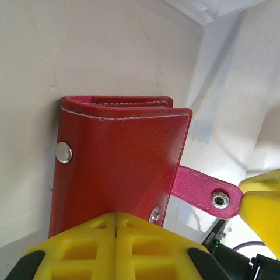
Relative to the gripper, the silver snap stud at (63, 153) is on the left.
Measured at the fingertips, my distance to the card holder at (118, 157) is 0.031 m.
